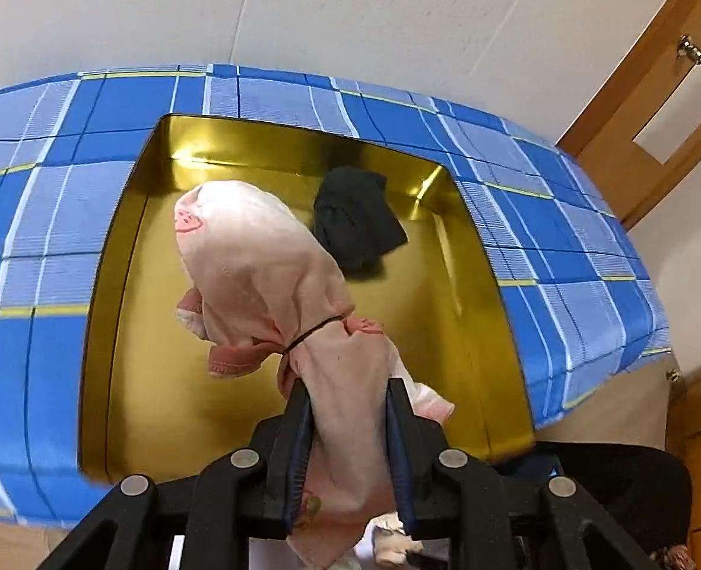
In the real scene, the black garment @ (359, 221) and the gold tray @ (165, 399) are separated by 188 mm, point to point.
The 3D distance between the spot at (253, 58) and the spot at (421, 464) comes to 543 mm.
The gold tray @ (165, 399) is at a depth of 195 mm.
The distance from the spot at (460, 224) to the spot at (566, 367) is 197 mm.
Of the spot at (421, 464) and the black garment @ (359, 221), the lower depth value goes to the spot at (421, 464).
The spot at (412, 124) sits 480 mm from the camera.
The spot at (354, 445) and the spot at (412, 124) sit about 479 mm from each other.
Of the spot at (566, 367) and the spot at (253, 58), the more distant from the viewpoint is the spot at (253, 58).
